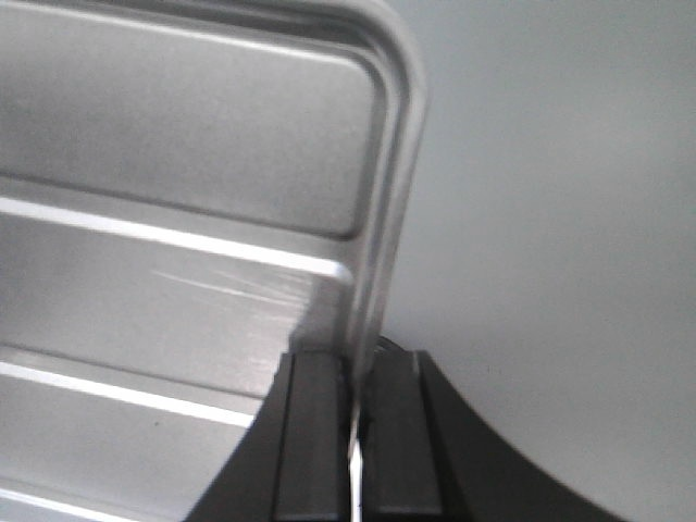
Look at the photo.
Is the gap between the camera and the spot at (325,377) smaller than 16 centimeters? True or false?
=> True.
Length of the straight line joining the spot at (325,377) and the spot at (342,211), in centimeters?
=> 3.4
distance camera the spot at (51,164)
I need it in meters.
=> 0.115
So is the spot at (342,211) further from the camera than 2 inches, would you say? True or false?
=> True.
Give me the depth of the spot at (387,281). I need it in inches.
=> 4.4
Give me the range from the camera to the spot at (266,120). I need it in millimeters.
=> 105
